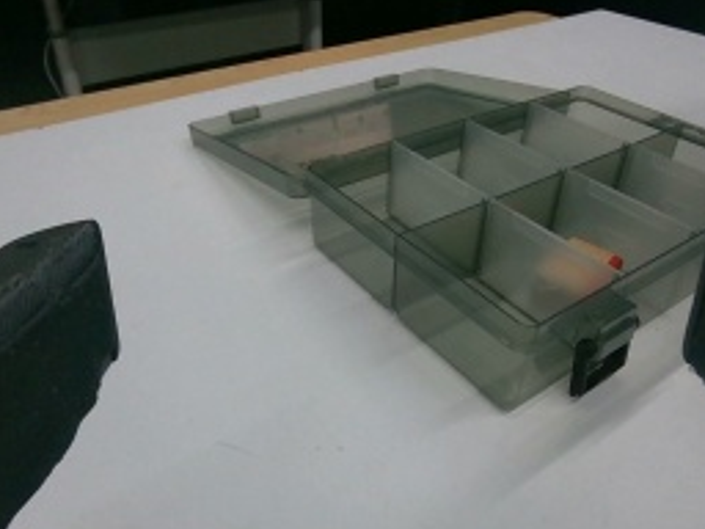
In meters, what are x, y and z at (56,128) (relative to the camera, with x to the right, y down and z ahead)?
(-0.194, -0.089, 0.392)

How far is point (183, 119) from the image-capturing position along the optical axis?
0.41m

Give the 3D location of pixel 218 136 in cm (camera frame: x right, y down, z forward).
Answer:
(-8.2, -7.9, 36.9)

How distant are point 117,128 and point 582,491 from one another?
0.35m

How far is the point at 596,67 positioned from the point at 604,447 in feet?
1.39

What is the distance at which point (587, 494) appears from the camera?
18.0cm

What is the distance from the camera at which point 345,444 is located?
0.635 feet

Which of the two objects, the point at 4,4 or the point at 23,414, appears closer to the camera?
the point at 23,414

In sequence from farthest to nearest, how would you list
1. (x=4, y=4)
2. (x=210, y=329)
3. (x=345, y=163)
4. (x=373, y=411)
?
1. (x=4, y=4)
2. (x=345, y=163)
3. (x=210, y=329)
4. (x=373, y=411)

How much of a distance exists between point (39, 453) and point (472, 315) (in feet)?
0.48

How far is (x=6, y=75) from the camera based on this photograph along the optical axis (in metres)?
1.13

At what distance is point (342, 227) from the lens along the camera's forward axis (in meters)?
0.26

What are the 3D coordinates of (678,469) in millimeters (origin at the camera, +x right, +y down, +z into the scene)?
(103, 65, 187)

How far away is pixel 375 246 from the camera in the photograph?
8.86 inches

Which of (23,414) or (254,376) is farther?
(254,376)

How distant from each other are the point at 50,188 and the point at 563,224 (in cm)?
26.7

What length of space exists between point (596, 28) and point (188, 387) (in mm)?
597

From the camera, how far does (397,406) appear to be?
0.678ft

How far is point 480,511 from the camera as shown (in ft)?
0.57

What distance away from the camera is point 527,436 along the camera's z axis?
197 mm

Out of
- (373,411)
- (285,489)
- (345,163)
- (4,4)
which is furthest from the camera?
(4,4)

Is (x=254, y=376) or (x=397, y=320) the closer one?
(x=254, y=376)

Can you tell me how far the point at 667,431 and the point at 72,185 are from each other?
0.31m
